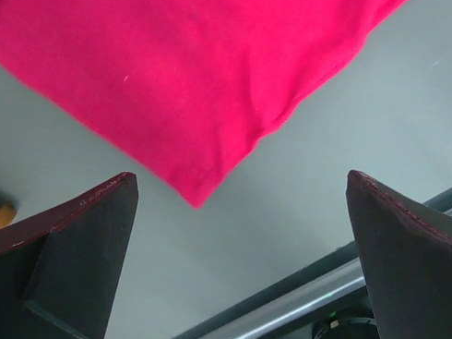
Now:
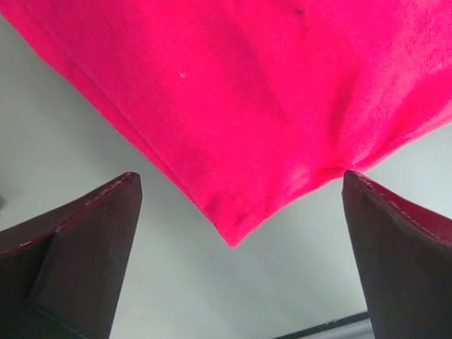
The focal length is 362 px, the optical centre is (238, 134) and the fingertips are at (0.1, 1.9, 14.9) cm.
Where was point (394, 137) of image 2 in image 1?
[291, 98]
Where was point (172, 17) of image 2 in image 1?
[107, 37]
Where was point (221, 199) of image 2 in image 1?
[179, 170]
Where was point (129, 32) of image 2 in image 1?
[80, 53]
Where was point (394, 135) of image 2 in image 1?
[291, 96]
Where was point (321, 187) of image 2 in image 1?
[253, 148]
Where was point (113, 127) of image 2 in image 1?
[87, 127]
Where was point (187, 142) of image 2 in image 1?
[142, 129]
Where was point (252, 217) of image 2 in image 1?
[208, 182]
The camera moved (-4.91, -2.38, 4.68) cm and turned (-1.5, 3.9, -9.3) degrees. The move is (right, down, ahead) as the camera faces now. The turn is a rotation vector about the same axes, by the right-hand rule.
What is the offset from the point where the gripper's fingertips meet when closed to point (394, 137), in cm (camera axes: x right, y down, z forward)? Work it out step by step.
Match in image 1: (291, 98)
Lens distortion: small
Without the rotation = (291, 98) rotated by (1.5, -3.9, 9.3) degrees = (272, 96)
Shift in x = 272 − 394 = -122 px
Pixels from centre = 272 − 238 = 34 px
Depth = (focal length × move right − pixels from centre × move ahead) ÷ shift = (362 × (-4.91) − 34 × 4.68) ÷ (-122) = (-1777.42 − 159.12) ÷ (-122) = -1936.54 ÷ (-122) = 15.9 cm
Right of the camera = (x − centre x) × depth ÷ focal length = (394 − 238) × 15.9 ÷ 362 = 6.9 cm
Down from the camera = (y − centre y) × depth ÷ focal length = (137 − 134) × 15.9 ÷ 362 = 0.1 cm
From the fingertips = (right, down, depth) − fingertips = (6.9, 0.1, 15.9) − (0.1, 1.9, 14.9) = (6.8, -1.8, 1.0) cm
Would closing now pinch that exact spot? no
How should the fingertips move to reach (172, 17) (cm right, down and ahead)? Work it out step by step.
Match in image 1: (107, 37)
Lens distortion: small
Without the rotation = (107, 37) rotated by (1.5, -3.9, 9.3) degrees = (96, 1)
Shift in x = 96 − 172 = -76 px
Pixels from centre = 96 − 238 = -142 px
Depth = (focal length × move right − pixels from centre × move ahead) ÷ shift = (362 × (-4.91) − (-142) × 4.68) ÷ (-76) = (-1777.42 − (-664.56)) ÷ (-76) = -1112.86 ÷ (-76) = 14.6 cm
Right of the camera = (x − centre x) × depth ÷ focal length = (172 − 238) × 14.6 ÷ 362 = -2.7 cm
Down from the camera = (y − centre y) × depth ÷ focal length = (17 − 134) × 14.6 ÷ 362 = -4.7 cm
From the fingertips = (right, down, depth) − fingertips = (-2.7, -4.7, 14.6) − (0.1, 1.9, 14.9) = (-2.8, -6.6, -0.3) cm
Would closing now pinch that exact spot? no
